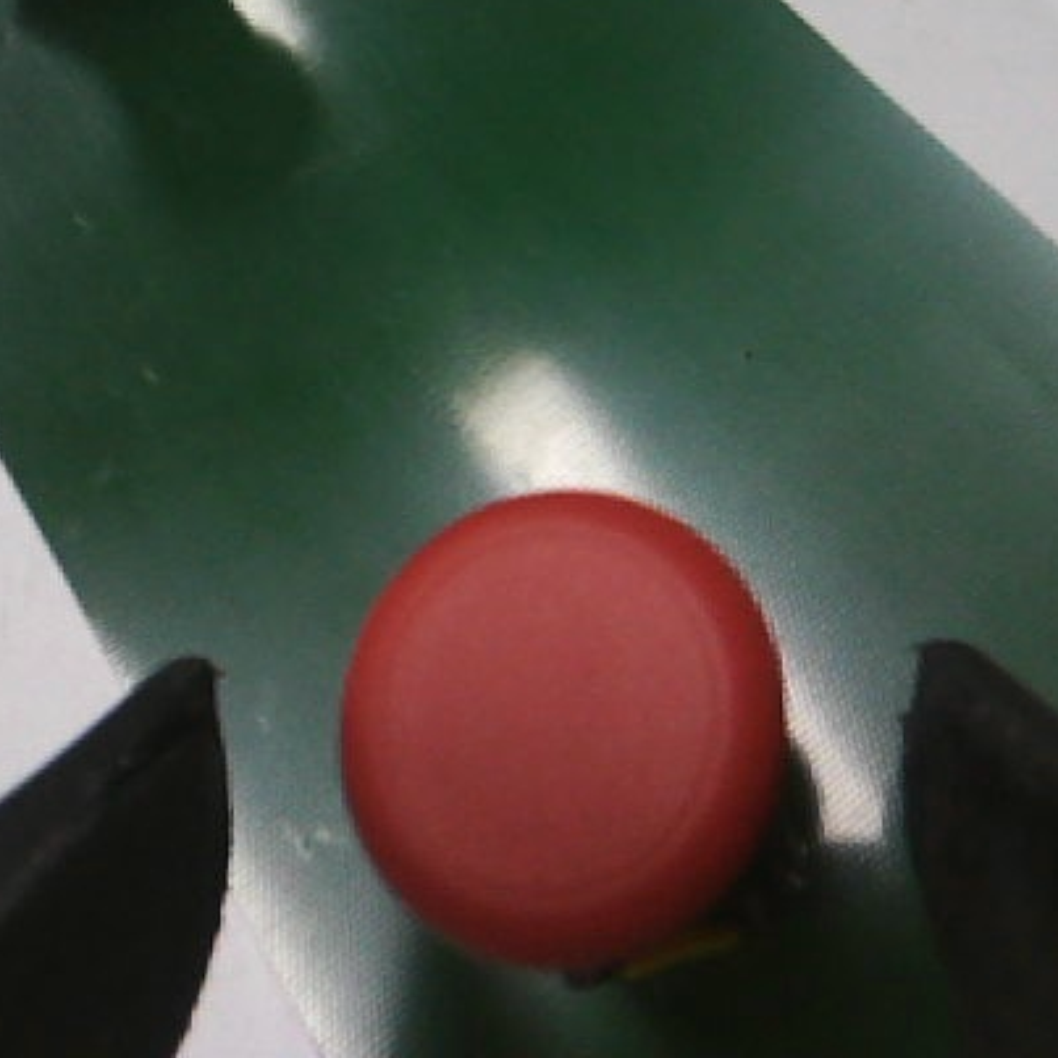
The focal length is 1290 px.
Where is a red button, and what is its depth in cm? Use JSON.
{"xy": [565, 723], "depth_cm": 11.5}
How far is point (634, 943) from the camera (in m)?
0.111
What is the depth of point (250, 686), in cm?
18.8
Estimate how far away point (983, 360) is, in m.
0.185
